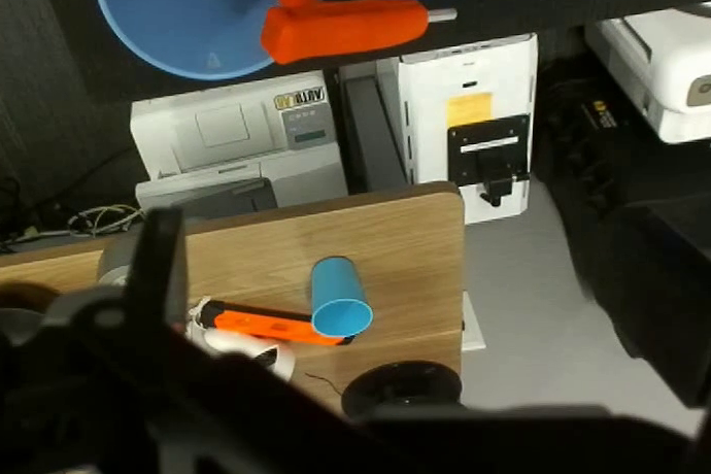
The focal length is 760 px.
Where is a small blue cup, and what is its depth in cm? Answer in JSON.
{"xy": [343, 313], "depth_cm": 90.8}
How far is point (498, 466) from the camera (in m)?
0.087
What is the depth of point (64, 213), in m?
1.833
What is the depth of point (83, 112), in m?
1.647
